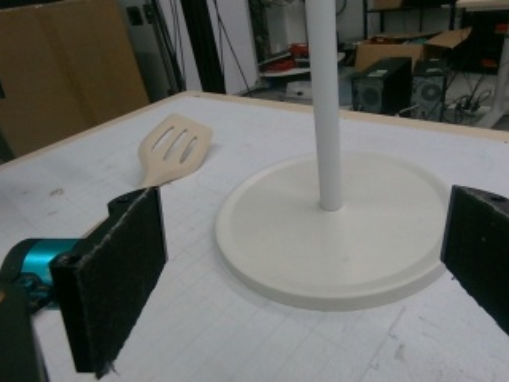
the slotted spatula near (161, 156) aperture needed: 9 cm
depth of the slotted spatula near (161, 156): 42 cm
